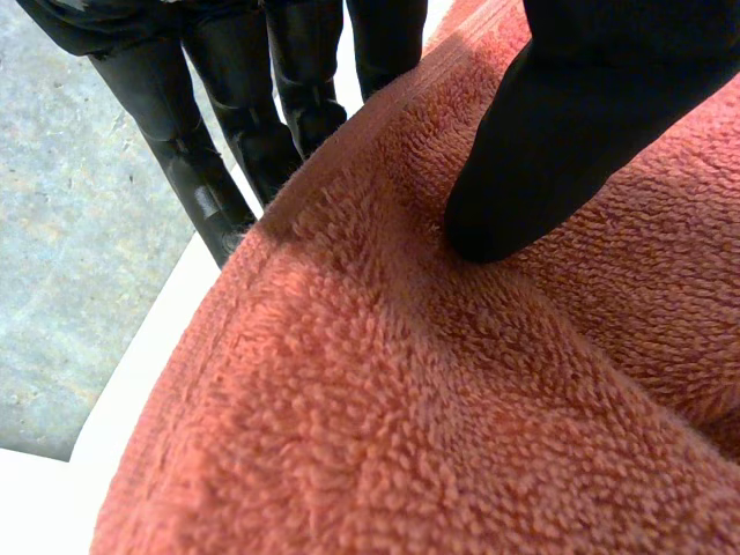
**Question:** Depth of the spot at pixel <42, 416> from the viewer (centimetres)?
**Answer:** 56.1

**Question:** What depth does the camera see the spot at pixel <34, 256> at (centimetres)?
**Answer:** 52.7

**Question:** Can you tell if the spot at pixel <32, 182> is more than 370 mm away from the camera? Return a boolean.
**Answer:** true

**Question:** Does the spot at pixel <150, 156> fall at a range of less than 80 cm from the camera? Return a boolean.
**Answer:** true

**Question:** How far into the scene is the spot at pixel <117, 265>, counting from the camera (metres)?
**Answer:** 0.574

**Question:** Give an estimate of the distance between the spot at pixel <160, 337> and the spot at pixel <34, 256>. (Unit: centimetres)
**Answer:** 18.5

